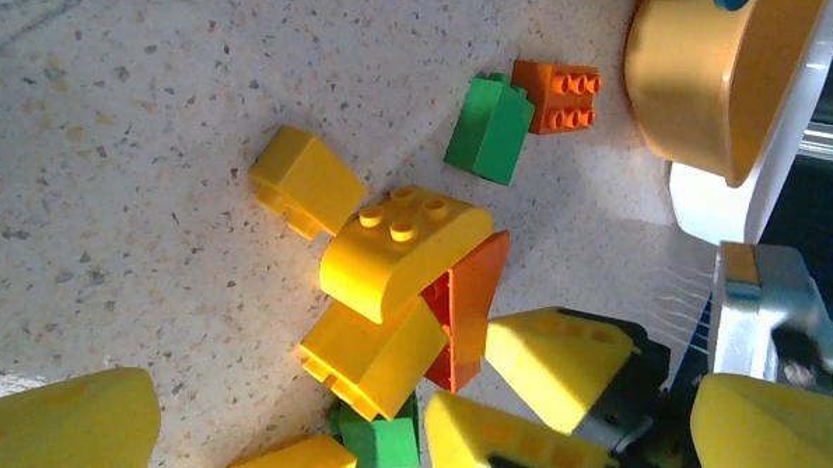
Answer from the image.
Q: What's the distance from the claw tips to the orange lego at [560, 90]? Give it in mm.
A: 180 mm
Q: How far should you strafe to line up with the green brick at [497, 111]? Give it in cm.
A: right: 2.9 cm
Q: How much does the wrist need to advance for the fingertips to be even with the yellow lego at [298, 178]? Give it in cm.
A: 7.6 cm
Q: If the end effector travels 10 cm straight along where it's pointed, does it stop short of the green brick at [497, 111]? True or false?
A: true
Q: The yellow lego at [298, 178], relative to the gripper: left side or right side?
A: left
